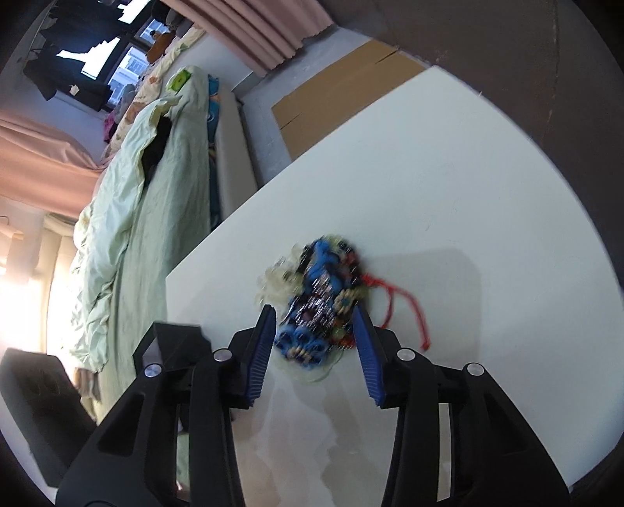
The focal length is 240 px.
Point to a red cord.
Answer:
[416,306]

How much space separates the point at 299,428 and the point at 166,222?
43.5 cm

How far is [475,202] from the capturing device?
0.125 meters

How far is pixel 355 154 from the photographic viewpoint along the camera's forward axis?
188mm

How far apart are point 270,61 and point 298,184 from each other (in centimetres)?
145.3

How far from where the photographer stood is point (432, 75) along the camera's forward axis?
0.157 meters

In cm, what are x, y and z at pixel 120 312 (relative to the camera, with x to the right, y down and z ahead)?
(-53.4, 17.2, 49.1)

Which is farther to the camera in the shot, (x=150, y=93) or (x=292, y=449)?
(x=150, y=93)

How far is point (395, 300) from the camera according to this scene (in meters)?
0.144

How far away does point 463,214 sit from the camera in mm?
129

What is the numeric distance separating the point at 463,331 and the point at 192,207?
20.92 inches

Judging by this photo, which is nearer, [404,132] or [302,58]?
[404,132]

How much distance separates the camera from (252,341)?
0.091 m

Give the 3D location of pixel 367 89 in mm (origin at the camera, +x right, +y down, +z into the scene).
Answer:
(219, -647, 793)

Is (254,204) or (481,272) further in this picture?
(254,204)

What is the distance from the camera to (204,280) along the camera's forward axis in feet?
0.870

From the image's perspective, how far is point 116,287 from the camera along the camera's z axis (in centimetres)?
53.4

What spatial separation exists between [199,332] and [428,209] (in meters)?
0.257
